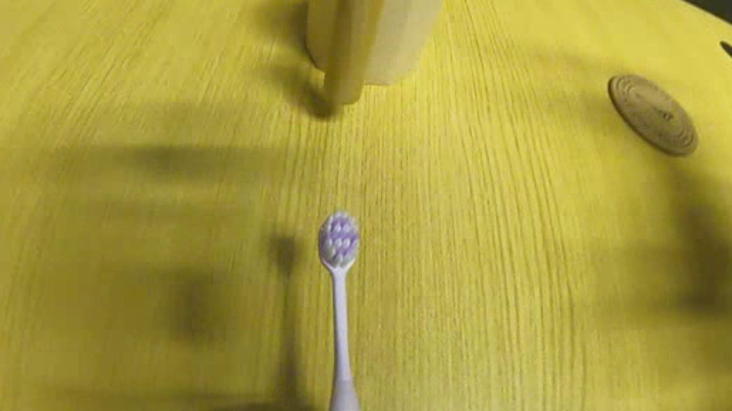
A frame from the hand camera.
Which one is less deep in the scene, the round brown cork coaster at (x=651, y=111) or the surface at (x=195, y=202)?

The surface at (x=195, y=202).

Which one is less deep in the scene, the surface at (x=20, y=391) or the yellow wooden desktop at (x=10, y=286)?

The surface at (x=20, y=391).

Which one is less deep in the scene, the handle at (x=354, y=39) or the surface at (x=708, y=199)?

The handle at (x=354, y=39).

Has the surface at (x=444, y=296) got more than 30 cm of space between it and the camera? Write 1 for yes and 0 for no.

0

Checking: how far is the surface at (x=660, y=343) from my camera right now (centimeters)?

20.2 cm.

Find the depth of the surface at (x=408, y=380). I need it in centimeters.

17.3 cm.

